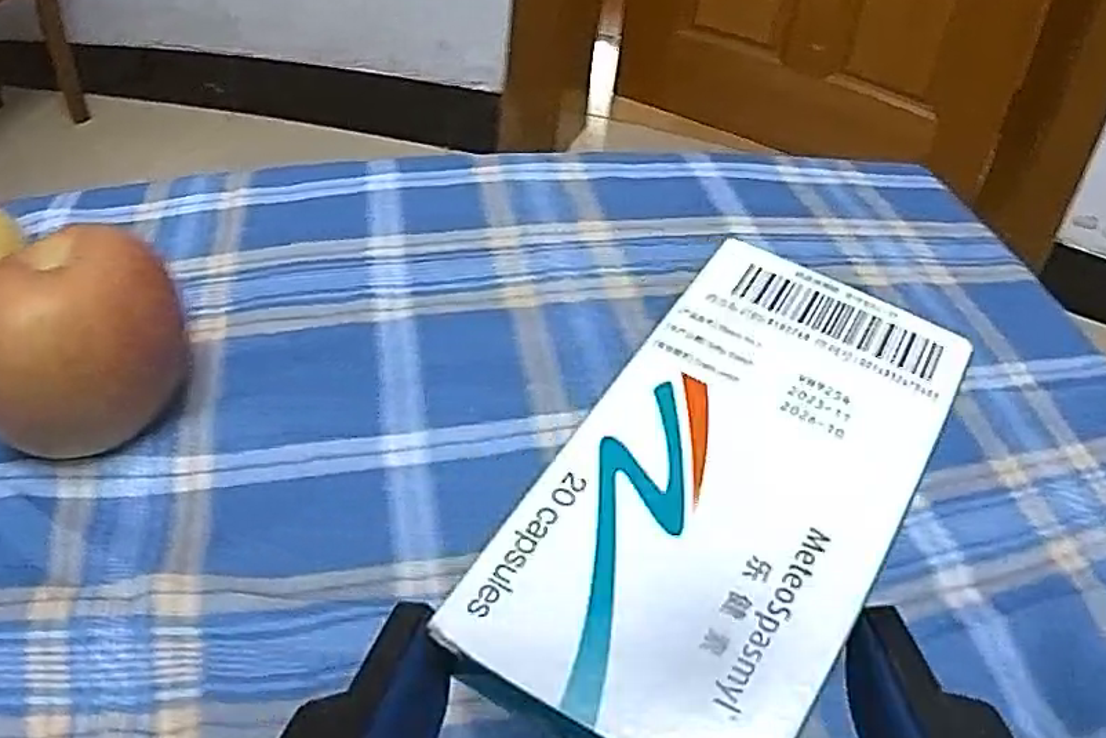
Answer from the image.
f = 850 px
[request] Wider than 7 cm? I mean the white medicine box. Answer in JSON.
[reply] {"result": false}
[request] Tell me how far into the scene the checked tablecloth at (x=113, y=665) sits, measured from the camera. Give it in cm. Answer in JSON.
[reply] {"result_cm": 17.3}
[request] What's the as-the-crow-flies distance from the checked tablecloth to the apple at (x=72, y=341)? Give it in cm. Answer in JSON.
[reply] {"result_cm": 8.5}
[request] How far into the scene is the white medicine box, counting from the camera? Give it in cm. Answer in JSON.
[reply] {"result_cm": 11.7}
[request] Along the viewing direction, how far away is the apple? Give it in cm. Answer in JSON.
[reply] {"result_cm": 18.5}
